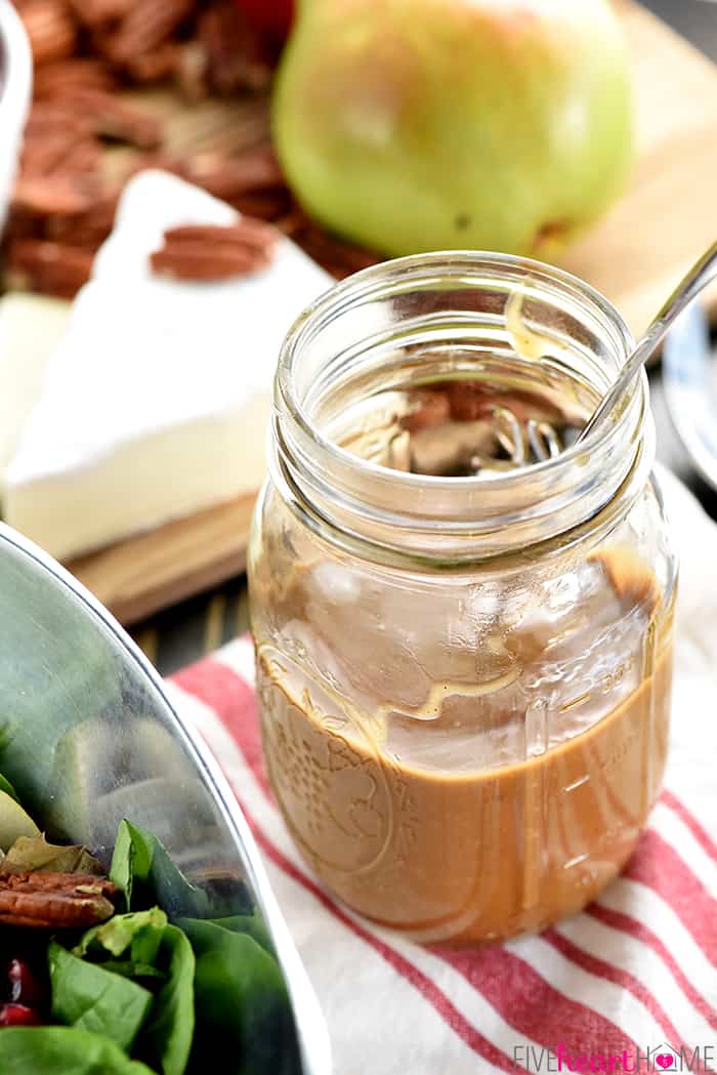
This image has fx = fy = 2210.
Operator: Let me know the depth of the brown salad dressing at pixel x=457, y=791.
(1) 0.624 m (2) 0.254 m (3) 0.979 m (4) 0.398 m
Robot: (4)
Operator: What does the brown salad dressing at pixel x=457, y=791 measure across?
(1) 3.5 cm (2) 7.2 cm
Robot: (2)
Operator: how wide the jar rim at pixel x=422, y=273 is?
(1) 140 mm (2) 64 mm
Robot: (2)
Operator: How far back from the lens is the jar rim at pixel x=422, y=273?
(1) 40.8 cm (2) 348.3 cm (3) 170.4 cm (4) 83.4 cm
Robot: (1)
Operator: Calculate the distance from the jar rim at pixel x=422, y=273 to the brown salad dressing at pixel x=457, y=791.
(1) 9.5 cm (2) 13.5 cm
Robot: (1)
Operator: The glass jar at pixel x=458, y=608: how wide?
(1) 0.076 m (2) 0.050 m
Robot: (1)
